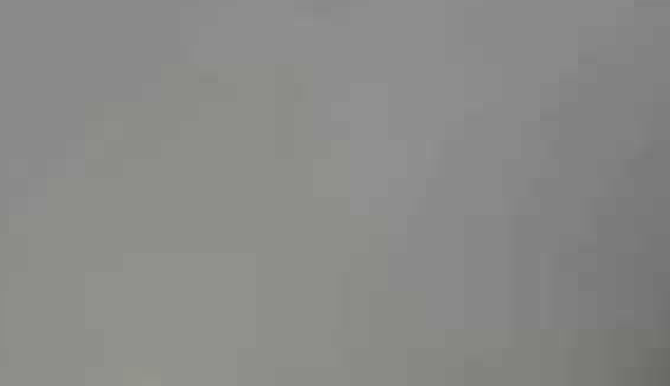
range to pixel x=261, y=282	67.4 centimeters
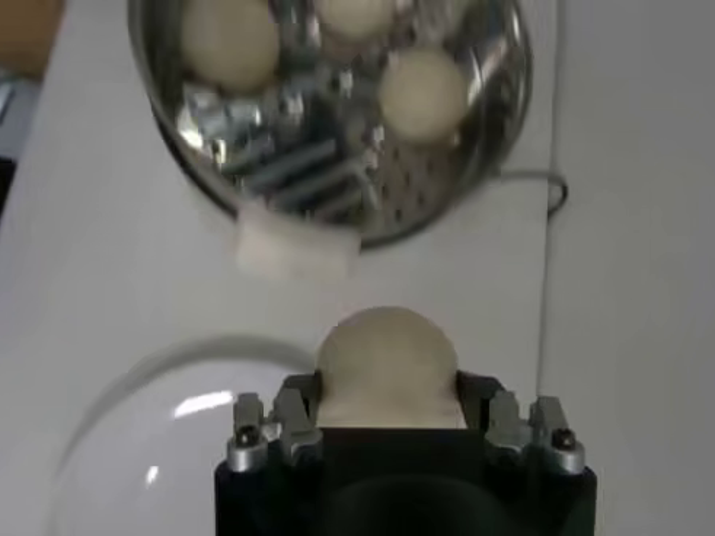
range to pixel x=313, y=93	40.3 centimeters
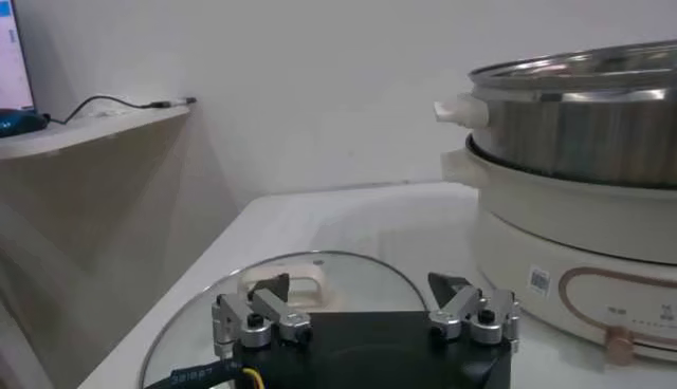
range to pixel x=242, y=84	68.1 centimeters
